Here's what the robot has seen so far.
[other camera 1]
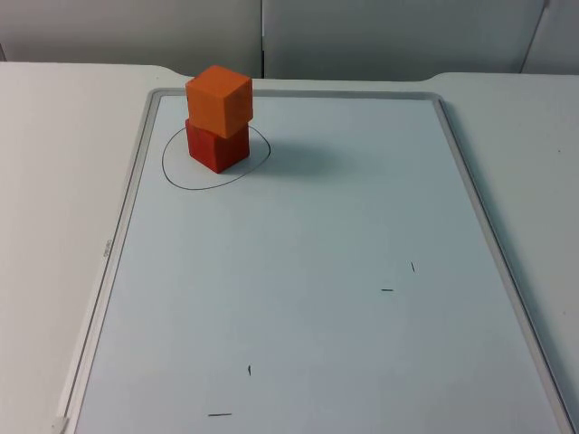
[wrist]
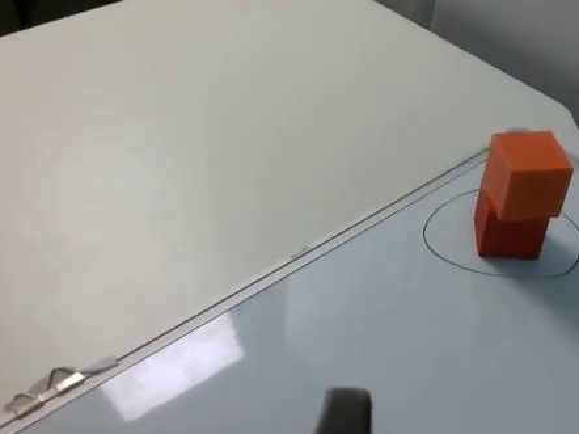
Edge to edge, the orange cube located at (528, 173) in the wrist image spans 2.8 in.
